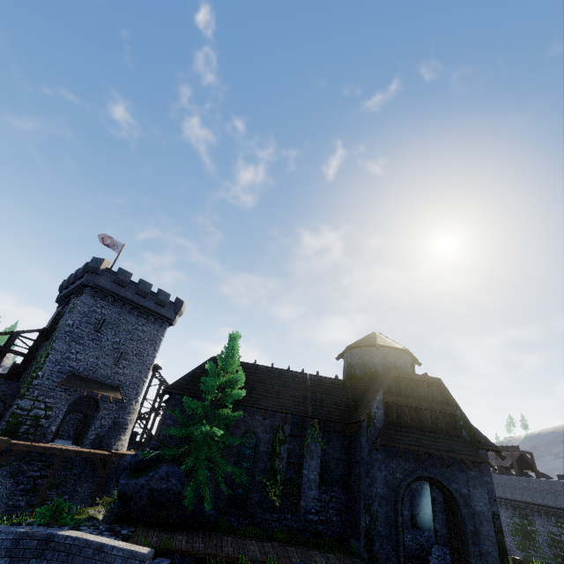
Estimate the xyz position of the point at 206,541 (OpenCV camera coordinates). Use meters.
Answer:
(-3.08, 10.61, 11.53)

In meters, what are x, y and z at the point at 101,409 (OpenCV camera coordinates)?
(-17.69, 12.50, 27.69)

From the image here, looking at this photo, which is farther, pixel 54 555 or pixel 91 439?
pixel 91 439

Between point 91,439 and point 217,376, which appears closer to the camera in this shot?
point 217,376

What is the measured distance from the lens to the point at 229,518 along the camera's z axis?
599 inches

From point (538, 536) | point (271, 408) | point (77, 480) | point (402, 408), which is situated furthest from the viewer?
point (538, 536)

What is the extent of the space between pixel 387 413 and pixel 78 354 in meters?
28.1

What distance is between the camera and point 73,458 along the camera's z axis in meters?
25.0

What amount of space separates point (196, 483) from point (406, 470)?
10762 millimetres

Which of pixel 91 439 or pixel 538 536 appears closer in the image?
pixel 91 439

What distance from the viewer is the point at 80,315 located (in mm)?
28234

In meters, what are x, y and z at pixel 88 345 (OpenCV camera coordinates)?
(-19.31, 6.38, 28.16)

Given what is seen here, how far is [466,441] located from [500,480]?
35.5 metres

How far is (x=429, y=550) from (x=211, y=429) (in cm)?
1824

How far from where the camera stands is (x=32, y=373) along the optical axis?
2516 centimetres

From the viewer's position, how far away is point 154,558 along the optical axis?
9.73 m

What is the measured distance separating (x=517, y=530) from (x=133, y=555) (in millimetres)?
49799

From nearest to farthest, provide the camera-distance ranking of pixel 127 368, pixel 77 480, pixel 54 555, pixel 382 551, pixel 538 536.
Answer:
pixel 54 555 < pixel 382 551 < pixel 77 480 < pixel 127 368 < pixel 538 536

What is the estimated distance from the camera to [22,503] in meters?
21.6

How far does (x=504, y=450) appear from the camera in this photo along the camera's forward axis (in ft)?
136

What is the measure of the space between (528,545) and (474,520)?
3458 centimetres

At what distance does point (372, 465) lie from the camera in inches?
583

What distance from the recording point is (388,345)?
71.1 feet
